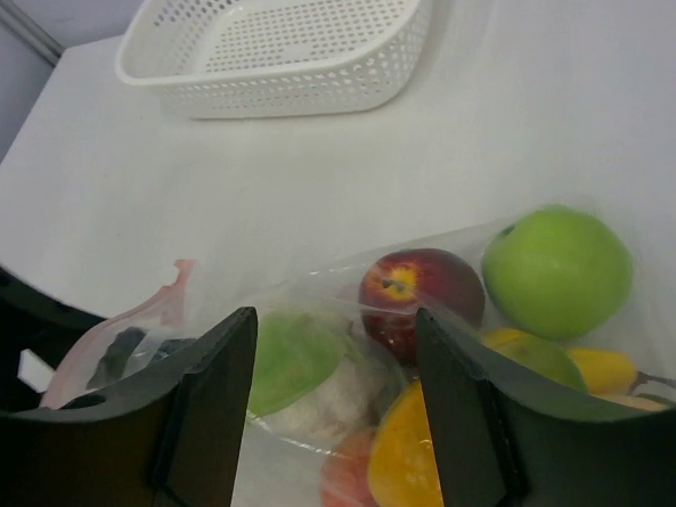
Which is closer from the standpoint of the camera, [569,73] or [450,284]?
[450,284]

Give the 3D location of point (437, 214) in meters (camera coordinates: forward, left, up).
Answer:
(0.365, -0.081, 0.032)

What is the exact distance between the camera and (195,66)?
0.582m

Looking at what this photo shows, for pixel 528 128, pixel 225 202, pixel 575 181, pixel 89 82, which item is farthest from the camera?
pixel 89 82

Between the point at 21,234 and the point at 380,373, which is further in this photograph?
the point at 21,234

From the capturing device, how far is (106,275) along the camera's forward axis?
481 millimetres

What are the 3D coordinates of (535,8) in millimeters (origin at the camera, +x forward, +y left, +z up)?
(424, -188, 234)

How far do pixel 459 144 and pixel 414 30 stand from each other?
110mm

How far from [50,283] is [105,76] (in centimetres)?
34.5

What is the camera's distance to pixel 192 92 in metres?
0.468

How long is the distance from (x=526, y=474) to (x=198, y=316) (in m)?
0.380

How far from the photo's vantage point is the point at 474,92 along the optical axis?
0.407 m

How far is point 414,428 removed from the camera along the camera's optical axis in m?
0.205

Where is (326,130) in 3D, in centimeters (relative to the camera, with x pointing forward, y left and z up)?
(45.4, 1.2, 12.4)

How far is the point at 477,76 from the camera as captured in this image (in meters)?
0.414

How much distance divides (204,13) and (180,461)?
64.0cm

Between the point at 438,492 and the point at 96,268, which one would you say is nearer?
the point at 438,492

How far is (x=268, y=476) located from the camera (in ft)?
1.054

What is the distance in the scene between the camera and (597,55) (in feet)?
1.236

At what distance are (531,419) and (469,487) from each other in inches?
1.51

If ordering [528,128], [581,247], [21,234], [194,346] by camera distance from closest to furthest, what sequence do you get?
1. [194,346]
2. [581,247]
3. [528,128]
4. [21,234]

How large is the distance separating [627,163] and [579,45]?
0.431 ft

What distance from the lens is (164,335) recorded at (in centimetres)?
26.0
